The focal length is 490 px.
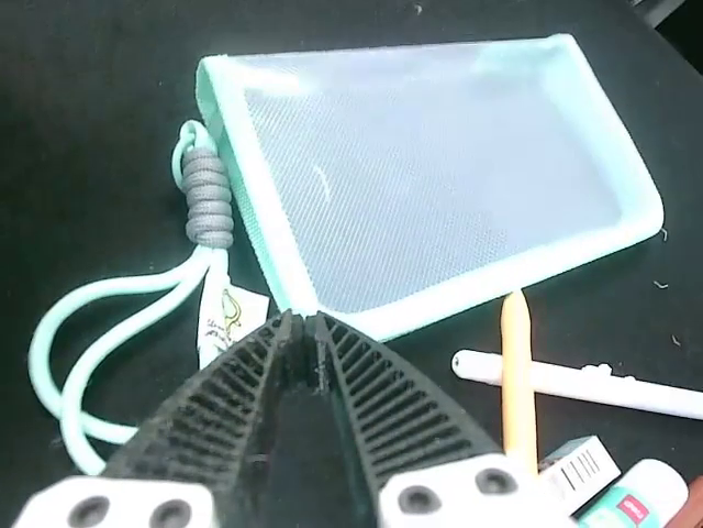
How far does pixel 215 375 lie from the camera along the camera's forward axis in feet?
0.347

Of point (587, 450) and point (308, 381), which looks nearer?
point (308, 381)

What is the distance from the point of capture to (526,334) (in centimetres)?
19.8

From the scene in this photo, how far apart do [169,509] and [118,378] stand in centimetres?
9.8

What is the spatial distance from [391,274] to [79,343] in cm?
11.5

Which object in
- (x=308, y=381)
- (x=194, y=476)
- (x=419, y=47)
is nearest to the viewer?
(x=194, y=476)

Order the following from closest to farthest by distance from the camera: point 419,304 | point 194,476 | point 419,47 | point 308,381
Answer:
point 194,476 < point 308,381 < point 419,304 < point 419,47

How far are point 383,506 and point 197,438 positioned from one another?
36 millimetres

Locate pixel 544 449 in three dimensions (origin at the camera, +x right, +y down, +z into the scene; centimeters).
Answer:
(7.3, 7.2, 19.5)

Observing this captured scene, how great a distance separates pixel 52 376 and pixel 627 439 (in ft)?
0.710

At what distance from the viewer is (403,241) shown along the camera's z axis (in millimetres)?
215

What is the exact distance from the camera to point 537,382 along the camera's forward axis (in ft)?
0.650

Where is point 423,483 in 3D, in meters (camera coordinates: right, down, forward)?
(0.010, 0.033, 0.075)

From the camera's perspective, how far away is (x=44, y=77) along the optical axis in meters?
0.191

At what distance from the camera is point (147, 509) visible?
7.0cm

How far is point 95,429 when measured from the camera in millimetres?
146

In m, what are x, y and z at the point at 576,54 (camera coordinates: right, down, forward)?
(0.127, -0.122, 0.289)

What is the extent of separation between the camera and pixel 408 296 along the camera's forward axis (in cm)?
20.4

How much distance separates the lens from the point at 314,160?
216mm

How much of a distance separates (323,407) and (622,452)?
0.415 feet

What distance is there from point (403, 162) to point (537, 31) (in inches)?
5.75

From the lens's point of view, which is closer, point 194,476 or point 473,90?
point 194,476

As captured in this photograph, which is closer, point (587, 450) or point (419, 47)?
point (587, 450)
